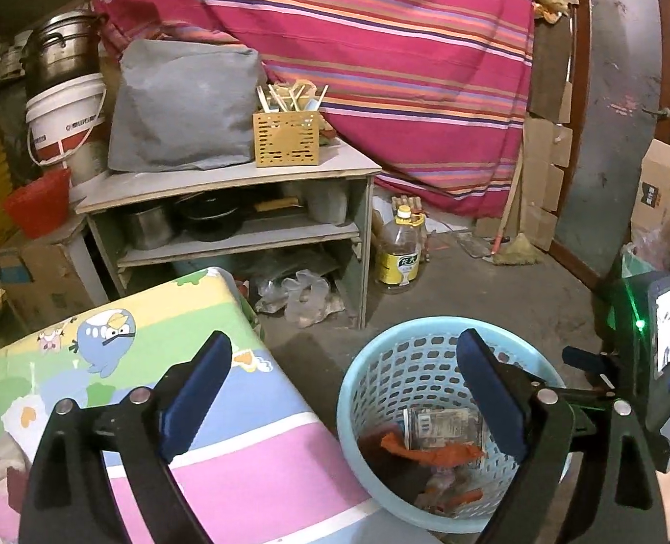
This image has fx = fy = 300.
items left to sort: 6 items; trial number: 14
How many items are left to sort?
There are 6 items left to sort.
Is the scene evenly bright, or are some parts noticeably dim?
Some parts are dim
What is the distance between the camera and the broom located at (514, 250)?
About 1320 millimeters
What's the camera's distance to the colourful mat-covered table located at (245, 456)?
About 225 millimeters
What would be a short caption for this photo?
Gripper arms in a cluttered room
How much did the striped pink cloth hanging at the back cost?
Can't tell from the photo
